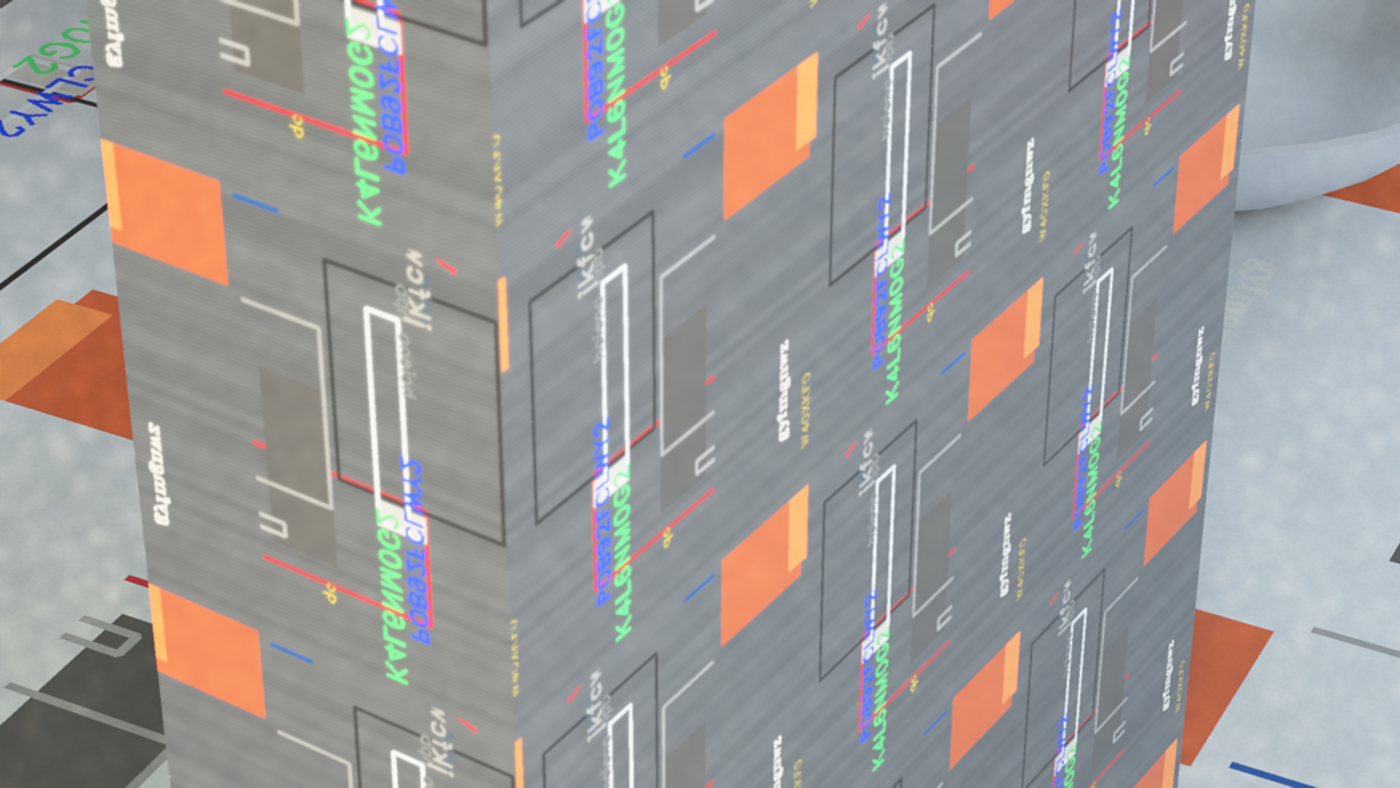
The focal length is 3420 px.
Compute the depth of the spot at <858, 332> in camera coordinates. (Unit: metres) 0.427 meters
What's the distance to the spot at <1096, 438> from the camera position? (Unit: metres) 0.506 meters
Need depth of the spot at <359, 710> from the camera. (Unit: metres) 0.399 meters
